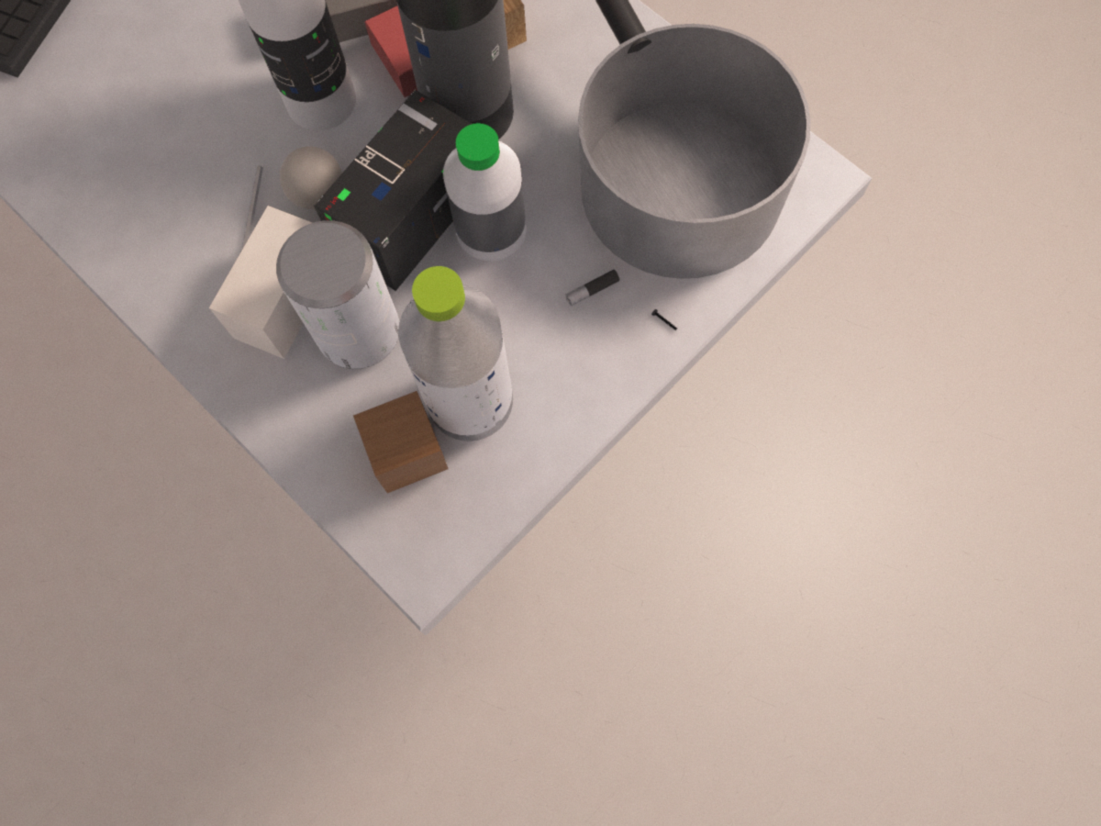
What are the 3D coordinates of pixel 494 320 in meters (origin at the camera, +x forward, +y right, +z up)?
(0.658, -0.035, 0.059)

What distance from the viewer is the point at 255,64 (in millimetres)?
897

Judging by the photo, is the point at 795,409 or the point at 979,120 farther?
the point at 979,120

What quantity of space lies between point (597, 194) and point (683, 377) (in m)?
0.881

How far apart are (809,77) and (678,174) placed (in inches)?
42.62

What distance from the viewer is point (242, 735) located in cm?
147.2

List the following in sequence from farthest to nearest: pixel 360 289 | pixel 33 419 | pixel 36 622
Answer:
pixel 33 419
pixel 36 622
pixel 360 289

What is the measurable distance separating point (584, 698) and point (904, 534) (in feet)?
1.747

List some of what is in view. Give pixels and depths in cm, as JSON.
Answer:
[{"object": "bottle", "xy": [485, 194], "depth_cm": 74.3}, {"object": "block", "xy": [259, 289], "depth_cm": 76.4}]

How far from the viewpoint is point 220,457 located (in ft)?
5.262

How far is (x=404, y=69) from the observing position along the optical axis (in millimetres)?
854

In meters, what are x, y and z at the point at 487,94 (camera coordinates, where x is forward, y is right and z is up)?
(0.803, -0.049, 0.247)

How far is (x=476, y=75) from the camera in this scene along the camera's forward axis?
0.775 m

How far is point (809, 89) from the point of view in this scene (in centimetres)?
179.0

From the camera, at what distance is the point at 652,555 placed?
1.539 meters

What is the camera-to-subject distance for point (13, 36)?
89.2cm

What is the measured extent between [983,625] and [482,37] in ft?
3.822

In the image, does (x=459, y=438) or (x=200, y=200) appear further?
(x=200, y=200)
